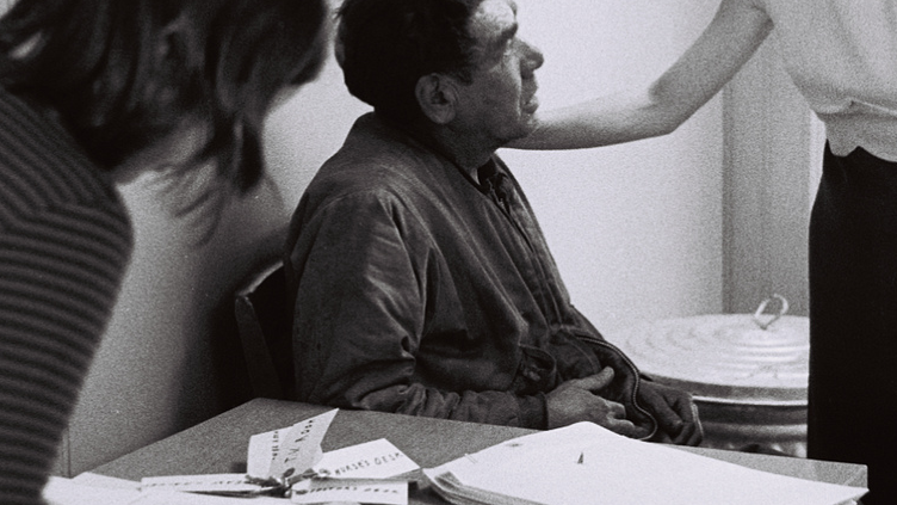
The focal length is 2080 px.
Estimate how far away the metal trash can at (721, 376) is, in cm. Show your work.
Opposite edges: (610, 336), (809, 336)
Real size ≈ 32.5 cm
Apparent size = 809 - 610 = 199 px
Distance from the camera = focal length · real size / apparent size = 2080 · 32.5 / 199 = 339.7 cm
